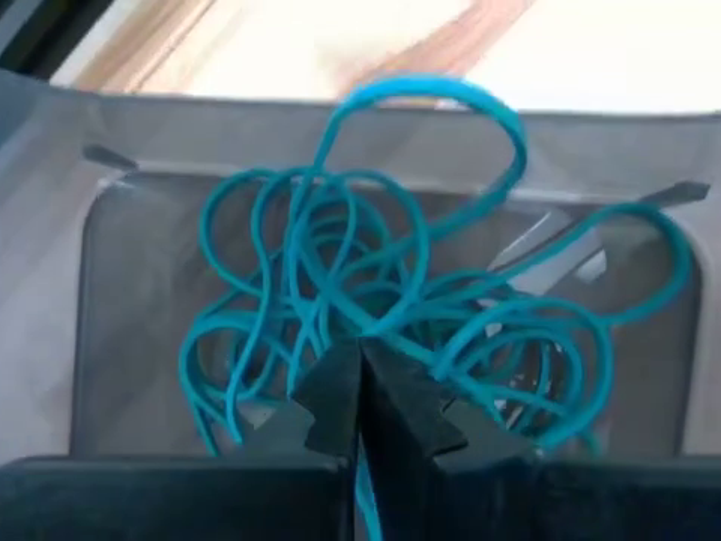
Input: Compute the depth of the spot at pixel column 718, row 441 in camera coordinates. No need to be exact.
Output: 13 cm
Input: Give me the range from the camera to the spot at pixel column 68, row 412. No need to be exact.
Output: 15 cm
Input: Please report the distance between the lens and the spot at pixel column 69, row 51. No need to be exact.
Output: 15 cm
